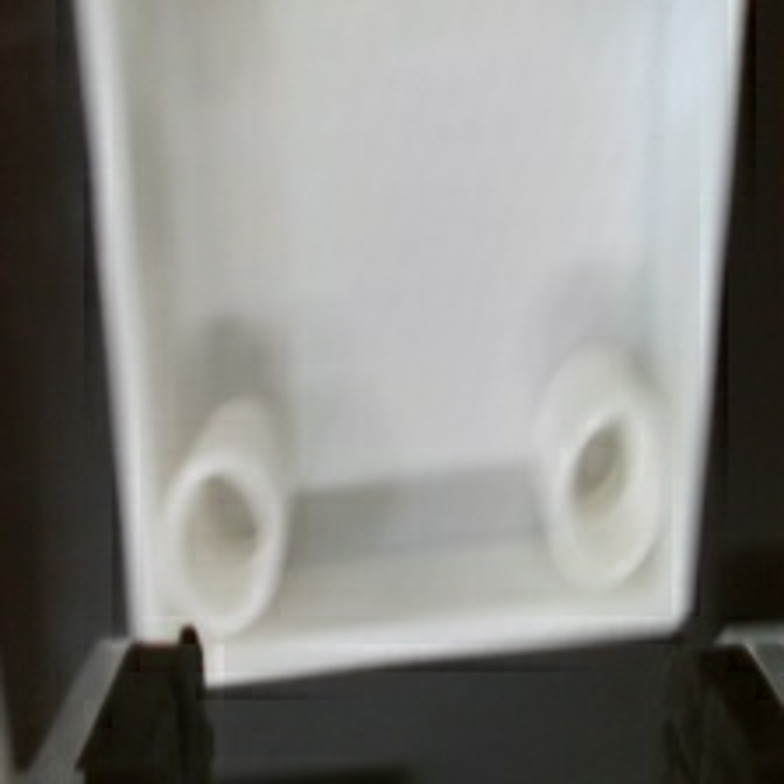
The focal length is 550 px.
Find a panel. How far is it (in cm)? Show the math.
Pixel: (421, 281)
Endpoints: (110, 343), (712, 343)
Size in pixels = 712 - 110 = 602 px
Actual size ≈ 19.8 cm
Depth = focal length × actual size / size in pixels = 550 × 19.8 / 602 = 18.1 cm
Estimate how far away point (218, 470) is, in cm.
18.1
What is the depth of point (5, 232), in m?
0.17
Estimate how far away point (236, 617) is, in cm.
19.3
